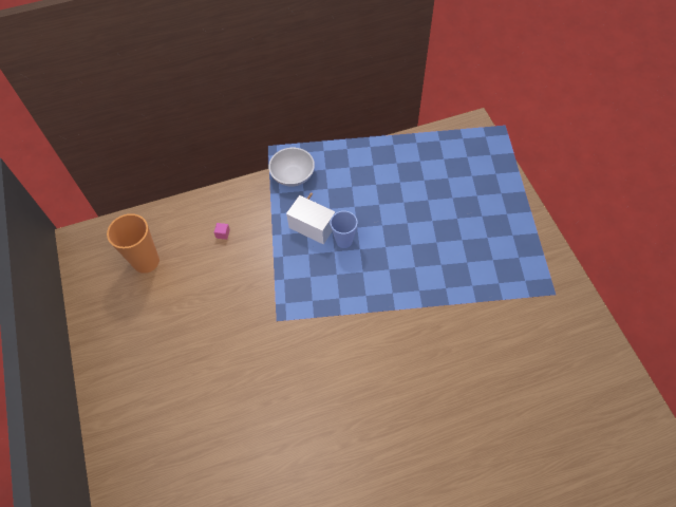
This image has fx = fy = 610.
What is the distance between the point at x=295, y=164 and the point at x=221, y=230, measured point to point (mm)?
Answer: 210
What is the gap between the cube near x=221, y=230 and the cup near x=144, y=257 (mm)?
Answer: 106
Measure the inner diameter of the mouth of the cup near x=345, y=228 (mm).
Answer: 44
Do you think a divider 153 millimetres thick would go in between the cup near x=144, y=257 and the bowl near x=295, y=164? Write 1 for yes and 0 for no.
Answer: 1
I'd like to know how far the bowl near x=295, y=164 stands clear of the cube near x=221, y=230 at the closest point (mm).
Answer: 126
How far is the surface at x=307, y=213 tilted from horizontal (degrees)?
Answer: 0
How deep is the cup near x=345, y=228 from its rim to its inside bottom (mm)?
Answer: 63
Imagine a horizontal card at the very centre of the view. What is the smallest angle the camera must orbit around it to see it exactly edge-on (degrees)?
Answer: 60
